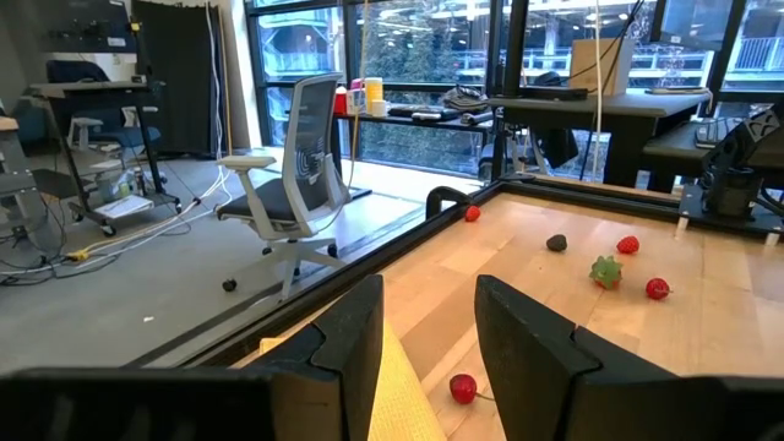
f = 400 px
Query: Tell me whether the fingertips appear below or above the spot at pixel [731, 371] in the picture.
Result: The fingertips appear above the spot at pixel [731, 371] in the picture.
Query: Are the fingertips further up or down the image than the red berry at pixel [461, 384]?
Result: In the image, the fingertips appear further up.
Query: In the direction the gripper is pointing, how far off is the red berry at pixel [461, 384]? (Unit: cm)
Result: About 15.6 cm, forward only.
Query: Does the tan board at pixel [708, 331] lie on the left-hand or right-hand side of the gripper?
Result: From what I can see, right.
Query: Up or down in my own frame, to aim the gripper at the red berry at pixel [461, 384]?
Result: It's down.
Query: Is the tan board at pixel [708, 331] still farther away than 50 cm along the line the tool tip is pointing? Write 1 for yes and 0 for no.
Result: 0
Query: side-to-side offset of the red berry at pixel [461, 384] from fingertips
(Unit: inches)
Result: About 1.6 in to the right, I think.
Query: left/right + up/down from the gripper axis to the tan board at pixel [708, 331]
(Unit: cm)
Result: It's 30.5 cm to the right and 18.2 cm down in the gripper's frame.
